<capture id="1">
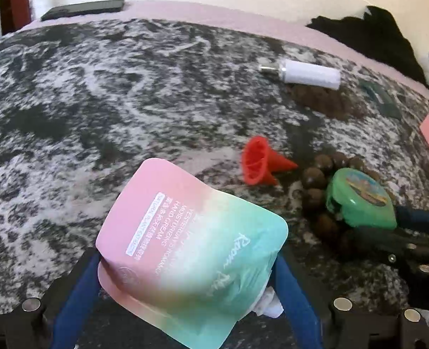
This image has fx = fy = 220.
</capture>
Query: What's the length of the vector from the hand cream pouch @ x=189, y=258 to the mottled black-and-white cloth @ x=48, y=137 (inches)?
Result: 5.9 in.
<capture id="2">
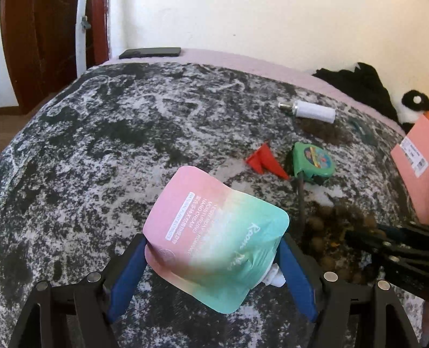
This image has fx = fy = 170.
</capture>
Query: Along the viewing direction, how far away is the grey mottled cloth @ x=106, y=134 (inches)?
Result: 7.9 in.
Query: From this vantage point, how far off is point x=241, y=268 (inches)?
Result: 3.7 in.
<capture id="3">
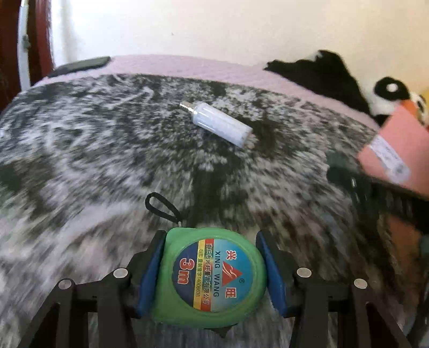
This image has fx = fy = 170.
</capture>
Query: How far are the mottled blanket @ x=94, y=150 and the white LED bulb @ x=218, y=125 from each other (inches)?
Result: 5.8 in.
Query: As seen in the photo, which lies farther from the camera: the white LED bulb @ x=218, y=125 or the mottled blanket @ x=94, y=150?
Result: The white LED bulb.
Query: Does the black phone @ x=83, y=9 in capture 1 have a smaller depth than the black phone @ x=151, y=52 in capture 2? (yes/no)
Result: Yes.
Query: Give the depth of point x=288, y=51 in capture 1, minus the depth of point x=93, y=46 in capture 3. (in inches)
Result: -4.1 in.
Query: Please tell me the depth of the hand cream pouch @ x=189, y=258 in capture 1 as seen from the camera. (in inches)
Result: 3.7 in.
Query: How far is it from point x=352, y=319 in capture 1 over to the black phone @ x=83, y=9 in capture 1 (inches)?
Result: 20.5 in.
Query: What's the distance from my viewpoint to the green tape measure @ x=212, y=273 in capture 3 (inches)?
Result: 3.3 in.
